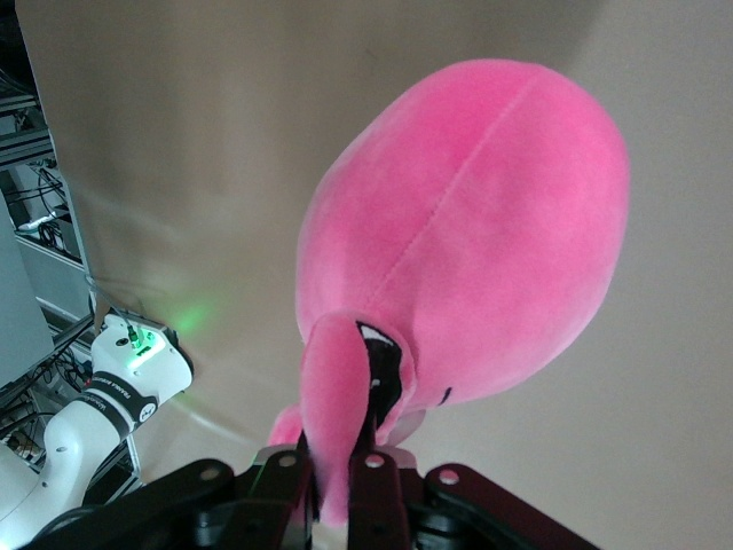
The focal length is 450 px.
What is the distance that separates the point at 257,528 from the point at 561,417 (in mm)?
568

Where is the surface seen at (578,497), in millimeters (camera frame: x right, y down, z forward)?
(300, 312, 631)

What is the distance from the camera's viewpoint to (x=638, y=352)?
1.583 feet

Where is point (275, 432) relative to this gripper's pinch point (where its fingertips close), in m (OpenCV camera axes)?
(-0.027, -0.001, 0.012)

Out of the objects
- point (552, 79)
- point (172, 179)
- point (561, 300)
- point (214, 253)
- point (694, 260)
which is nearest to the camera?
point (561, 300)

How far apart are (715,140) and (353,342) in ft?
1.273

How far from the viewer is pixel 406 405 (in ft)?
0.505

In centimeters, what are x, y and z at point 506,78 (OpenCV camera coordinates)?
(5.9, -8.7, 19.1)

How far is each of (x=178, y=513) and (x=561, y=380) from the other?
1.729ft

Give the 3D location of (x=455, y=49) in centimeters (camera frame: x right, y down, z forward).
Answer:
(7.7, -20.8, 40.0)

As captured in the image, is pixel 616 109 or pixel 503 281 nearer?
pixel 503 281

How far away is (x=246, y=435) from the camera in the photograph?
930mm

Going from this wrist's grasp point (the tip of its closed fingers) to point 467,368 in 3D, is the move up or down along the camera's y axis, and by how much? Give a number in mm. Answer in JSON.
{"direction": "up", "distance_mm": 29}

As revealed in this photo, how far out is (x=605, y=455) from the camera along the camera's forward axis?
22.55 inches

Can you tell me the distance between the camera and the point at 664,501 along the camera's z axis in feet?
1.875

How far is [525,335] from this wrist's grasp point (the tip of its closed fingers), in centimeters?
8.0

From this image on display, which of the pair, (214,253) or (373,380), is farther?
(214,253)

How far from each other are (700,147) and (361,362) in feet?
1.265

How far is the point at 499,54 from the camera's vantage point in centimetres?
38.7

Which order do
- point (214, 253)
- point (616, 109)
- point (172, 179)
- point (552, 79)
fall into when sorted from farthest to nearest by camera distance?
point (214, 253), point (172, 179), point (616, 109), point (552, 79)

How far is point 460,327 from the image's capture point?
0.159 meters

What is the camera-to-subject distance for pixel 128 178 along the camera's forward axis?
0.660m

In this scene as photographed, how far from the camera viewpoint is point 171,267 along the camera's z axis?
0.730m

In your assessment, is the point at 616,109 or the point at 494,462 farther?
the point at 494,462

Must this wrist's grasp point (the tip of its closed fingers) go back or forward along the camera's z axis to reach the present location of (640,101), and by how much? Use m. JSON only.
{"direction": "forward", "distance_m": 0.201}

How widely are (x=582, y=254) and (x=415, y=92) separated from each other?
0.097 metres

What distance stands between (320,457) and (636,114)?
39.2cm
